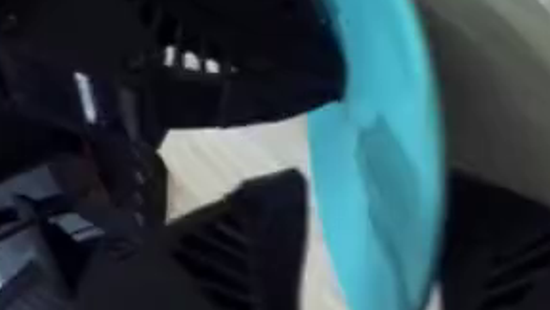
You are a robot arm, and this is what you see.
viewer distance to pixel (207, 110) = 20.8cm.
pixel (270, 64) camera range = 20.9cm.
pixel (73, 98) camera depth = 20.2cm.
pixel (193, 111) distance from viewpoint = 20.7cm.
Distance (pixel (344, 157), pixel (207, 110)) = 4.8cm.
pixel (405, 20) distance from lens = 17.6cm.
